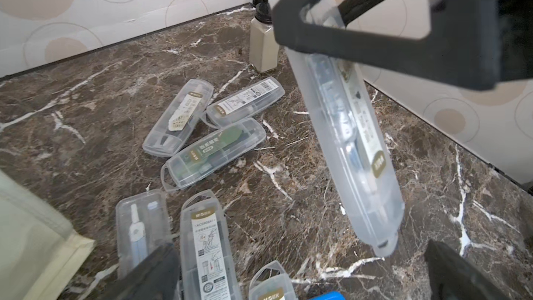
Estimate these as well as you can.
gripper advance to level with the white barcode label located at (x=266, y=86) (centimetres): 32.5
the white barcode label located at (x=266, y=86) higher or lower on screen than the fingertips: higher
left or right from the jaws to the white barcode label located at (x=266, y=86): left
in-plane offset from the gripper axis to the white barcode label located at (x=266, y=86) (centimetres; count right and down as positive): [-5.8, 5.7]
